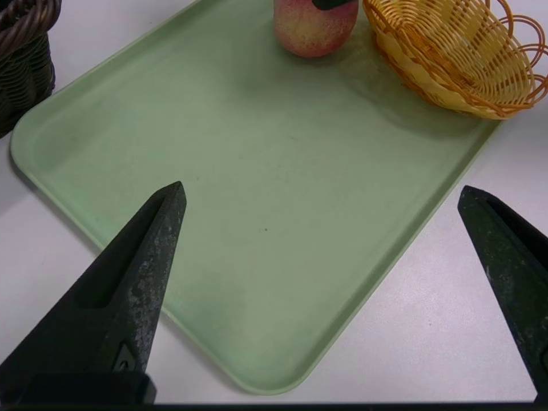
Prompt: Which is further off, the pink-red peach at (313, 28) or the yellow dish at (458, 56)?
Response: The yellow dish, it's more distant.

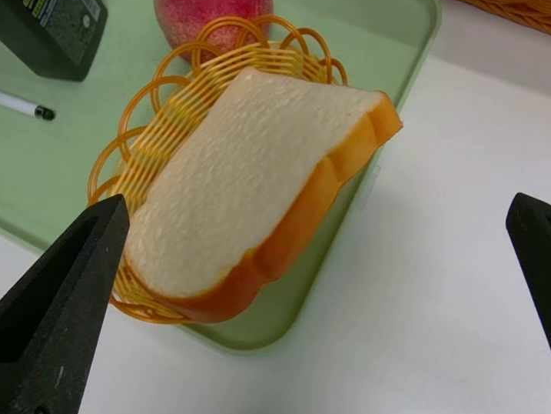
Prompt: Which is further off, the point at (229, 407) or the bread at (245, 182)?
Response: The point at (229, 407), it's more distant.

